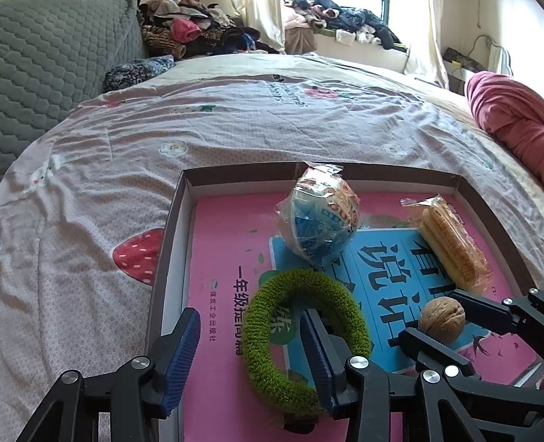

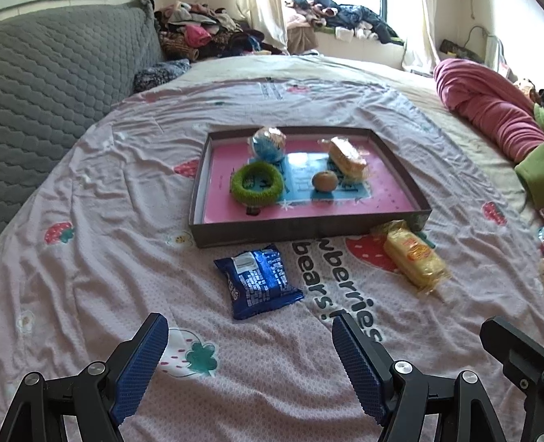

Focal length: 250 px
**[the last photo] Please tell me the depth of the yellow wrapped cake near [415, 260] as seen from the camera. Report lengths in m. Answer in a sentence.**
Judging by eye, the yellow wrapped cake near [415, 260] is 0.229 metres from the camera.

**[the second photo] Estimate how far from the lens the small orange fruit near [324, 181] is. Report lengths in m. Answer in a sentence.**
The small orange fruit near [324, 181] appears at a camera distance of 0.323 metres.

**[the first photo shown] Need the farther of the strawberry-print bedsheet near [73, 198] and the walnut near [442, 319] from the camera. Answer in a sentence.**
Ranking the strawberry-print bedsheet near [73, 198] and the walnut near [442, 319] by depth, the farther comes out as the strawberry-print bedsheet.

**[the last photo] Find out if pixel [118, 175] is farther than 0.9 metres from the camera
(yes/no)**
No

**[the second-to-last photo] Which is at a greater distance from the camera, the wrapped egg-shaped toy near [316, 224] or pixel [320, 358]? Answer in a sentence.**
For the wrapped egg-shaped toy near [316, 224] versus pixel [320, 358], the deeper object is the wrapped egg-shaped toy near [316, 224].

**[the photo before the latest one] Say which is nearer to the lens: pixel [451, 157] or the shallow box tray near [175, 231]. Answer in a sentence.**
Out of pixel [451, 157] and the shallow box tray near [175, 231], closest to the camera is the shallow box tray near [175, 231].

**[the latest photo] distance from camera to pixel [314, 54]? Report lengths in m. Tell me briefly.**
The camera is separated from pixel [314, 54] by 1.928 metres.

